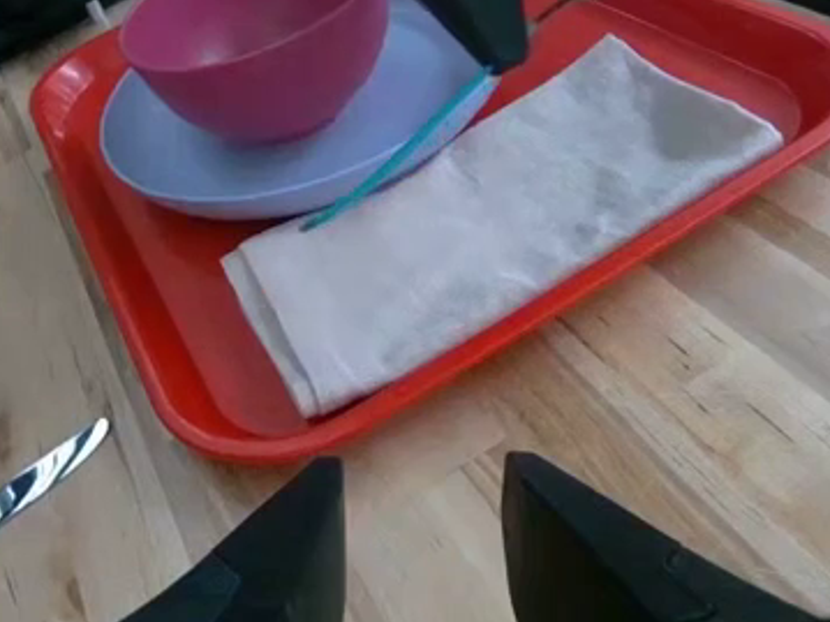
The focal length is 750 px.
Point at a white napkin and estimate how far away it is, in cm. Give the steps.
Position in the image: (368, 292)
Opposite edges: (264, 342), (705, 93)
Size in the image = √((705 - 264)² + (342 - 93)²) = 506 px
True size ≈ 23.0 cm
Depth = focal length × true size / size in the image = 750 × 23.0 / 506 = 34.1 cm
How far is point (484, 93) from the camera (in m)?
0.382
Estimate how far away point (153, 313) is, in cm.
37.6
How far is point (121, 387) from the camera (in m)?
0.357
